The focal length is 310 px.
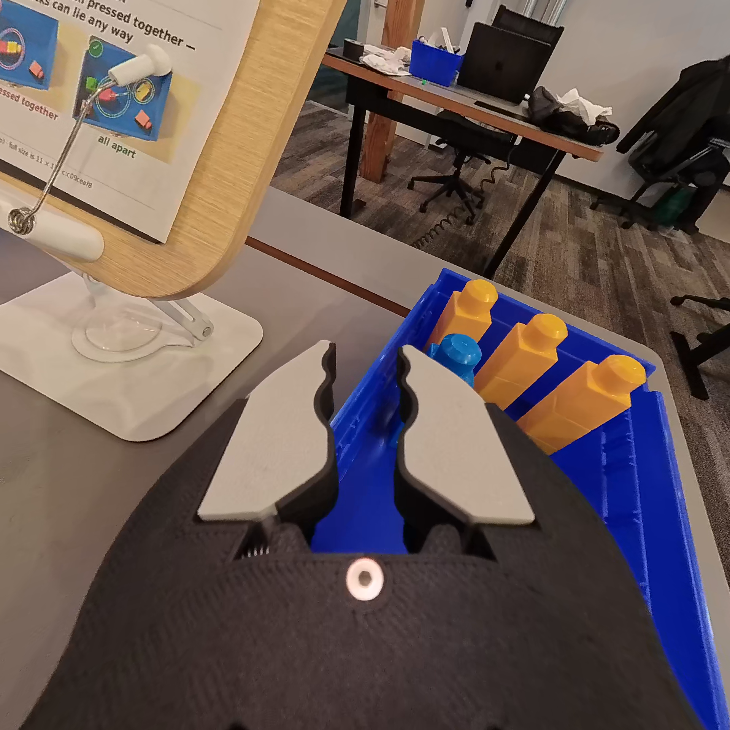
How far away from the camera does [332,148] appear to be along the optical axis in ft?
9.50

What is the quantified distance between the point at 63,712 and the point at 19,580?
24.4 cm

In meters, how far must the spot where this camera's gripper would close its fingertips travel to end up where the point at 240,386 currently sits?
0.20

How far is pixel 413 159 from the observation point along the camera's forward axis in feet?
10.27

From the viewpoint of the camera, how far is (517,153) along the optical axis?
1.25 metres

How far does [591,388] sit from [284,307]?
0.32m

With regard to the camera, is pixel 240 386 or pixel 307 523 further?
pixel 240 386

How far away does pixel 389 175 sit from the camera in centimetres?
275.3

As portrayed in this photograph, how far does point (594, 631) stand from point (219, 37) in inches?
8.73

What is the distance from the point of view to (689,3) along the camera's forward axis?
2.48m

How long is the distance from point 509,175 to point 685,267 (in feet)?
6.21

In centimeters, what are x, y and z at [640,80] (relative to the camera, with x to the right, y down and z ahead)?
(253.6, -262.1, 282.4)

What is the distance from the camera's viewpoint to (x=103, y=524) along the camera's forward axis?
21.4cm

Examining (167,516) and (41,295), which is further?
(41,295)

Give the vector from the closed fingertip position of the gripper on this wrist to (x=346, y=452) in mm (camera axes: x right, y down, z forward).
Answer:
(-14, 73, 85)

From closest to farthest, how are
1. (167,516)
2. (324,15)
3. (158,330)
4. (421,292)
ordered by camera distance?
(167,516) → (324,15) → (158,330) → (421,292)

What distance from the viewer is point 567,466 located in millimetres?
295

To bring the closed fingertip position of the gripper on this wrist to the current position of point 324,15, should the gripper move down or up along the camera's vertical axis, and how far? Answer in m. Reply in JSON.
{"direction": "up", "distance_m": 0.135}

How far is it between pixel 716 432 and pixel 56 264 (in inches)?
96.59

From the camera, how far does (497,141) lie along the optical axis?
126.8 cm

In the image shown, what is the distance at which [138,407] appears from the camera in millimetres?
265

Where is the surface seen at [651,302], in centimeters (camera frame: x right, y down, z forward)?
(209.1, -46.0, 223.9)

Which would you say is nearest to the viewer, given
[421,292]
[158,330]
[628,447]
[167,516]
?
[167,516]

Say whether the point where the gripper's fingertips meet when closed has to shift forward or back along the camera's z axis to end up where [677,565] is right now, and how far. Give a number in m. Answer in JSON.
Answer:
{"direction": "forward", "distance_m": 0.030}

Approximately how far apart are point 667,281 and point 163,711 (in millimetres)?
3603

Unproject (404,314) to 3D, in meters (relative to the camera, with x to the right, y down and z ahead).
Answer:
(0.053, -0.068, 0.412)

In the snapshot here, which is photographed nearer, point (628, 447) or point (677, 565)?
point (677, 565)
